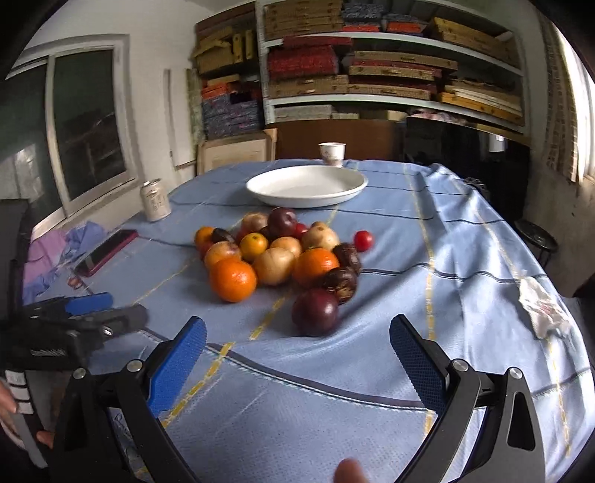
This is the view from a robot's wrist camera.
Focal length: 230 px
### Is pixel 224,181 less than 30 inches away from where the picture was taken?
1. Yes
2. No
1

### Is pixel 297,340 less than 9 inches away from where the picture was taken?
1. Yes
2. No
1

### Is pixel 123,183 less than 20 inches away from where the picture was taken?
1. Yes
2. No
2

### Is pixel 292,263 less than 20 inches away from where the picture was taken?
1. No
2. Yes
2

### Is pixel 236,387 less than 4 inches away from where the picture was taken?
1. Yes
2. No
2

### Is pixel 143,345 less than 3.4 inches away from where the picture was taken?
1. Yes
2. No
2

